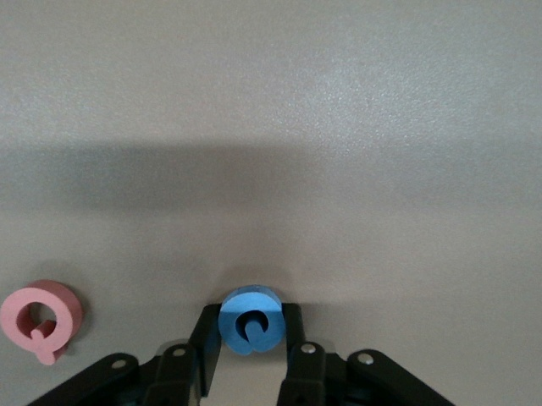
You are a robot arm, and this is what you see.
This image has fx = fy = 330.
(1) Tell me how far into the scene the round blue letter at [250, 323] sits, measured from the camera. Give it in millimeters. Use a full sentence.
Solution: The depth of the round blue letter at [250, 323] is 148 millimetres.
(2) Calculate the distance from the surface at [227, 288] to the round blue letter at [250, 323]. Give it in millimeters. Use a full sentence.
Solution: The distance of the surface at [227, 288] from the round blue letter at [250, 323] is about 19 millimetres.
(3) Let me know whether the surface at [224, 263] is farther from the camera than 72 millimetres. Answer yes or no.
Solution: Yes.
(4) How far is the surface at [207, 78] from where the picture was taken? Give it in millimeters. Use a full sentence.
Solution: From the viewpoint of this photo, the surface at [207, 78] is 136 millimetres away.
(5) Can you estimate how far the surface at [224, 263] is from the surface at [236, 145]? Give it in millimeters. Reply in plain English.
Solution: Straight-line distance, the surface at [236, 145] to the surface at [224, 263]: 54 millimetres.
